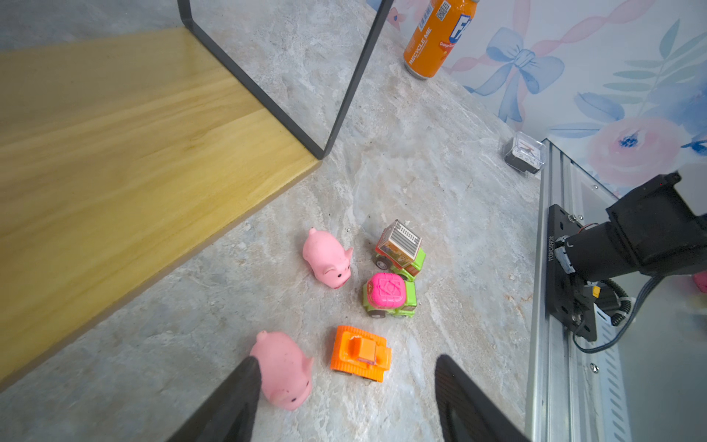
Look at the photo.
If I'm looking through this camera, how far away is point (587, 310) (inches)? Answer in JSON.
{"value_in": 12.3}
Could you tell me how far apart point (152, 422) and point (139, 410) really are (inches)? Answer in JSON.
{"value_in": 0.4}
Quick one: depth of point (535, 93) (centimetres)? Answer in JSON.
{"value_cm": 50.4}
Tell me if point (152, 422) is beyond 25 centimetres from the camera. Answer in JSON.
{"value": false}
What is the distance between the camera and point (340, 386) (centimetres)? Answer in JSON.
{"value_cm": 18.3}
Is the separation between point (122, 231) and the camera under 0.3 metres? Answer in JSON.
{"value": true}
